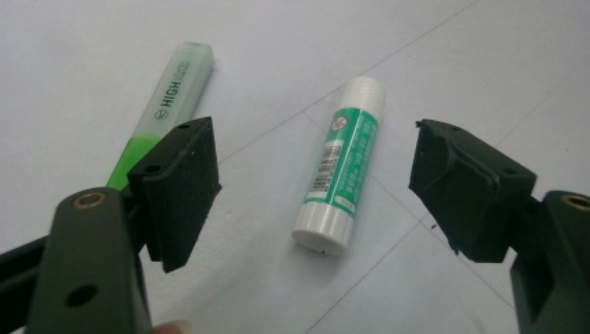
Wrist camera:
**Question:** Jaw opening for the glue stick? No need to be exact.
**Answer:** 0.02 m.

